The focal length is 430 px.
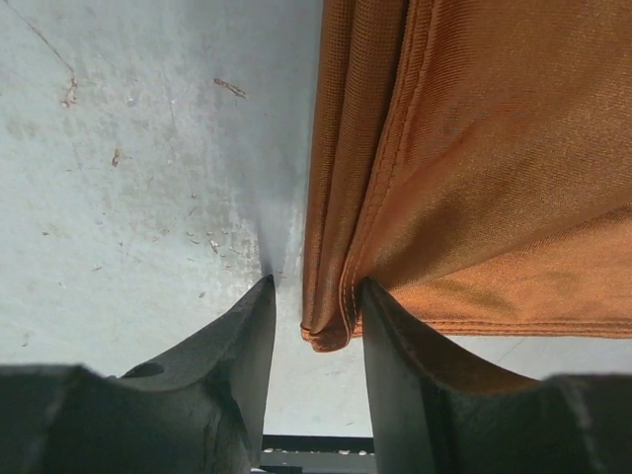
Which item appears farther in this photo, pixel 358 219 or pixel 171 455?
pixel 358 219

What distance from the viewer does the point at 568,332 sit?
0.17m

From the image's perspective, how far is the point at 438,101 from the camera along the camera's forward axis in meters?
0.10

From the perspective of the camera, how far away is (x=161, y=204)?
0.400 feet

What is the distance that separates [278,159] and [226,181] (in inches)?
0.65

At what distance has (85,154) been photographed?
0.356 feet

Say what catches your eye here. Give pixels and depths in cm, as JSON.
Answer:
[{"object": "napkin", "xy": [542, 148], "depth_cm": 10.1}, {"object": "counter", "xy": [98, 148], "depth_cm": 10.7}]

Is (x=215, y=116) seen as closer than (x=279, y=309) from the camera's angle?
Yes

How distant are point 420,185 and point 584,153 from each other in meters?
0.04

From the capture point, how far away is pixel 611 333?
0.575ft

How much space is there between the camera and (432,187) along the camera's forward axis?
114mm

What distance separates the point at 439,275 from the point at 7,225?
13.5 cm

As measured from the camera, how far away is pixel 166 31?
86 millimetres

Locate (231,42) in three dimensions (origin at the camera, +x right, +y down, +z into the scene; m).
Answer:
(-0.017, -0.040, 0.087)

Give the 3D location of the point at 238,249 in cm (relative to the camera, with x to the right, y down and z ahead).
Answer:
(-2.5, 0.4, 13.7)

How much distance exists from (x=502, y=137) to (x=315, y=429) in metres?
0.23

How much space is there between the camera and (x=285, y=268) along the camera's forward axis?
0.14 m

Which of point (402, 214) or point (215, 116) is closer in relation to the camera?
point (215, 116)
